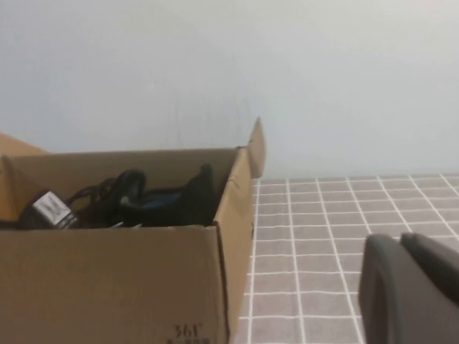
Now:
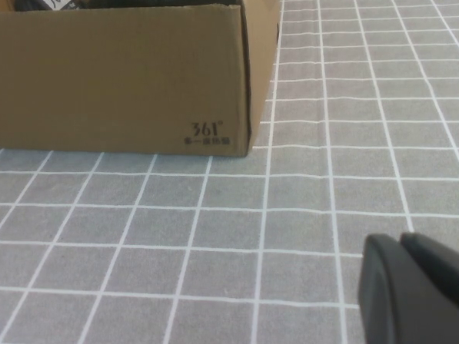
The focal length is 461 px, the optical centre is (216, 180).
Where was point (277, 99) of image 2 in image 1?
[254, 293]
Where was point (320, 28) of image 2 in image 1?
[290, 221]
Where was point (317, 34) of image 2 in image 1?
[288, 227]
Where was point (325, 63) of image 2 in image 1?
[297, 256]
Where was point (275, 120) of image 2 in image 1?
[253, 316]
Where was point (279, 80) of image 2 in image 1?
[255, 272]
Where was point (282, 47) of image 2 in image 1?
[258, 240]
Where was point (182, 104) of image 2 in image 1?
[165, 308]
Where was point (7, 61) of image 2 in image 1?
[6, 272]
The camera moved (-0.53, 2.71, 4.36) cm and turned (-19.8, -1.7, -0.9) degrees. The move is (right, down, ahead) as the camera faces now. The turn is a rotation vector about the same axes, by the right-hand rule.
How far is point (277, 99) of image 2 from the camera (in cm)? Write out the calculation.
Match in image 1: (254, 293)
Lens distortion: small
With the camera's turn undone = (254, 293) rotated by (19.8, 1.7, 0.9) degrees = (266, 132)
Parallax in y = 132 - 99 = 33 px
Pixels from centre = 132 - 180 = -48 px
Depth = (focal length · move down - pixels from centre · move ahead) / parallax = (461 · 2.71 - (-48) · 4.36) / 33 = (1249.31 - (-209.28)) / 33 = 1458.59 / 33 = 44.2 cm
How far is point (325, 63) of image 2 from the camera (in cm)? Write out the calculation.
Match in image 1: (297, 256)
Lens distortion: small
With the camera's turn undone = (297, 256) rotated by (19.8, 1.7, 0.9) degrees = (312, 96)
Parallax in y = 96 - 63 = 33 px
Pixels from centre = 96 - 180 = -84 px
Depth = (focal length · move down - pixels from centre · move ahead) / parallax = (461 · 2.71 - (-84) · 4.36) / 33 = (1249.31 - (-366.24)) / 33 = 1615.55 / 33 = 49.0 cm
